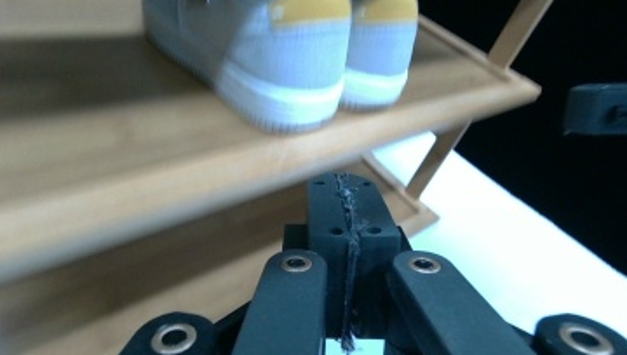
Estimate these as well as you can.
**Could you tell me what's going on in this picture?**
A black robotic gripper with its fingers closed is in front of a wooden rack that has a pair of light-coloured shoes with yellow heel patches on it.

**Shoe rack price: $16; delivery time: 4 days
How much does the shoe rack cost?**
The shoe rack costs $16.

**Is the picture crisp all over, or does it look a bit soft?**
Somewhat soft and blurry

**Quick one: depth of pixel (197, 263)?**
roughly 332 millimetres

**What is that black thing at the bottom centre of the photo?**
A robotic gripper

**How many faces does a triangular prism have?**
A triangular prism has five faces.

